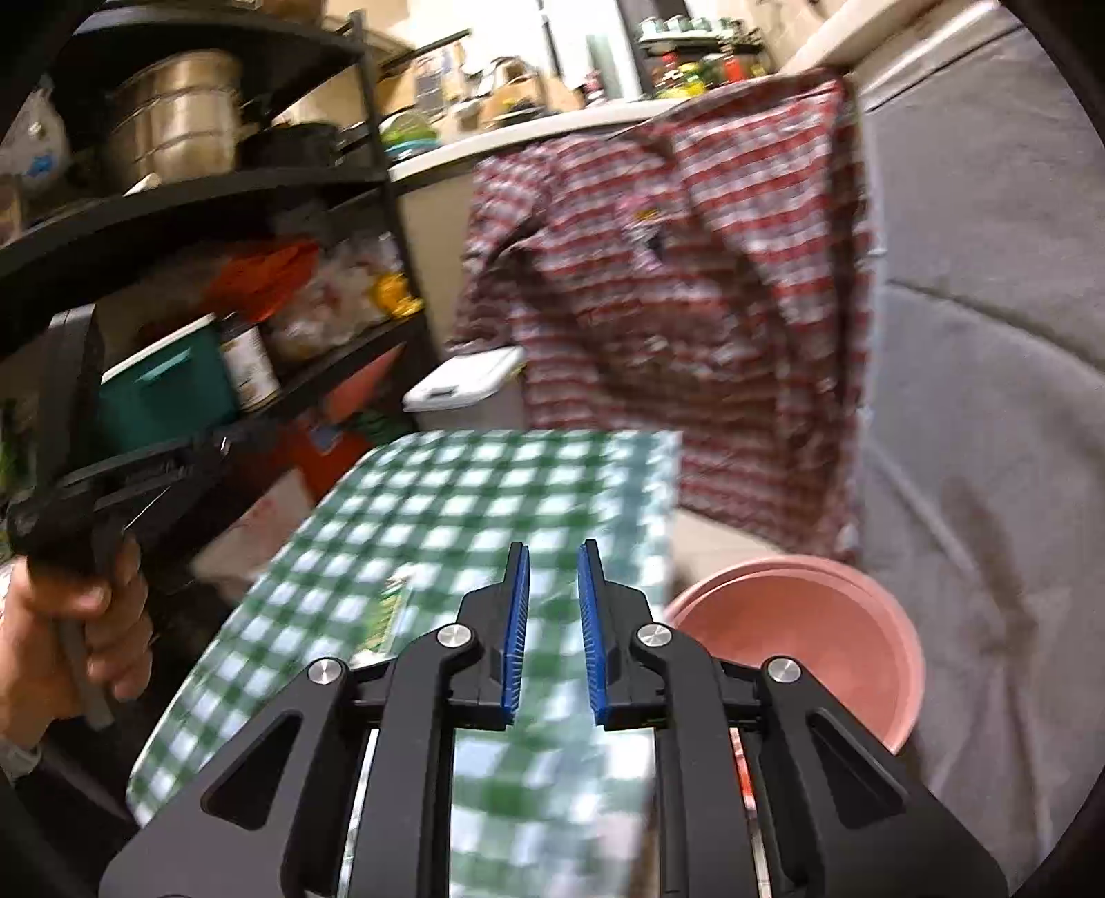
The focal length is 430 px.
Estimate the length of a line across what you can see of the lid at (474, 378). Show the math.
Real size ≈ 22.1 cm
Opposite edges: (409, 391), (517, 371)
Apparent size = √((517 - 409)² + (391 - 371)²) = 110 px
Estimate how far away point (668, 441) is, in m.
0.54
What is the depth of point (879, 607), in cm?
28.9
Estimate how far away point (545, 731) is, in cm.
24.4
